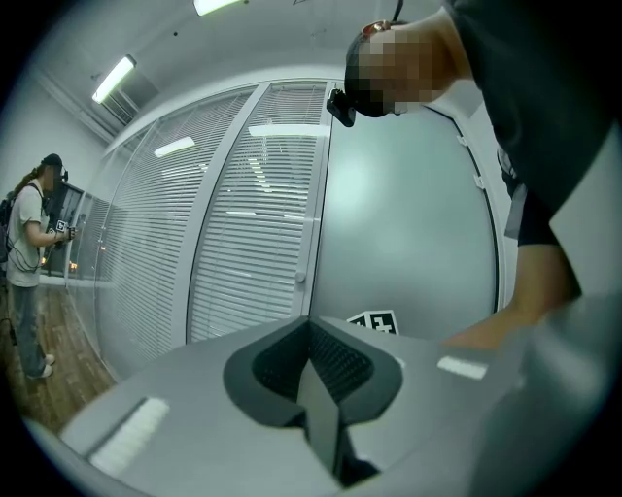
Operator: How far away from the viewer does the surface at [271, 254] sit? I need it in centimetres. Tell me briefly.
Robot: Depth: 44 centimetres.
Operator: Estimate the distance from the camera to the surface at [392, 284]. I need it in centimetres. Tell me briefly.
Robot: Maybe 41 centimetres.
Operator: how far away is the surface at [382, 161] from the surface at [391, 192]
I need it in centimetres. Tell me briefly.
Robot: Roughly 14 centimetres in a straight line.
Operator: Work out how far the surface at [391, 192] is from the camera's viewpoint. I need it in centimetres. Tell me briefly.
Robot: Its depth is about 46 centimetres.
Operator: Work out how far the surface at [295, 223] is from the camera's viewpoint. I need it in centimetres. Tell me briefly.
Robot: 46 centimetres or so.
